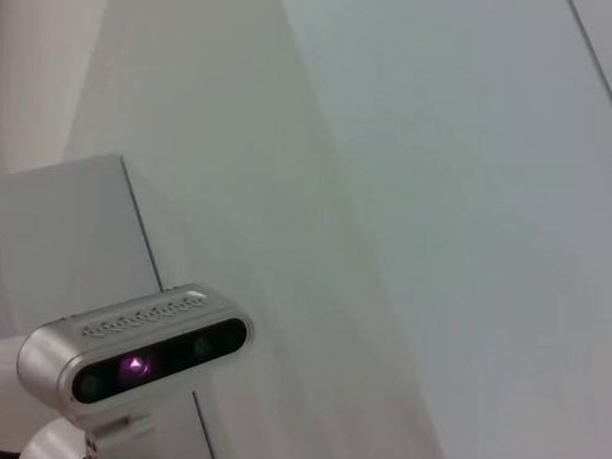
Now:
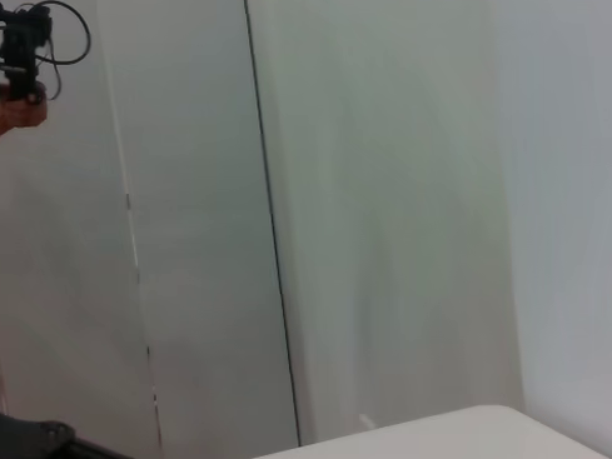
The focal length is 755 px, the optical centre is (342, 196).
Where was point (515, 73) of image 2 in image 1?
[396, 272]
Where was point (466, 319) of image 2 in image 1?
out of view
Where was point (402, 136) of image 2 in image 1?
[321, 352]
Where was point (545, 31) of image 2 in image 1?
[409, 233]
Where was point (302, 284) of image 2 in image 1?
out of view
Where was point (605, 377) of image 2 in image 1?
out of view
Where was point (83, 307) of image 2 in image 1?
out of view
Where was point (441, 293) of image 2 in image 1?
out of view
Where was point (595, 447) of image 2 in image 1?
out of view
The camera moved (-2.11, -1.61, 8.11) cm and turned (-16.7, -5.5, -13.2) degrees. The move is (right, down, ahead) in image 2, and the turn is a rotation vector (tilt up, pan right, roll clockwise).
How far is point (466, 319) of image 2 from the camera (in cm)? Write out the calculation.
In image 1: out of view, so can't triangulate
Depth ≈ 99.2 cm
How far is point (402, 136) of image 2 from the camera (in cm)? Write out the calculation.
In image 1: (321, 352)
Lens distortion: small
Without the rotation = (321, 352) rotated by (16.7, 5.5, 13.2) degrees = (384, 131)
Disparity in x = 384 − 402 = -18 px
Pixels from centre = 384 − 342 = 42 px
Depth = (focal length × move right − pixels from centre × move ahead) ÷ disparity = (755 × (-2.11) − 42 × 8.11) ÷ (-18) = (-1593.05 − 340.62) ÷ (-18) = -1933.67 ÷ (-18) = 107.4 cm
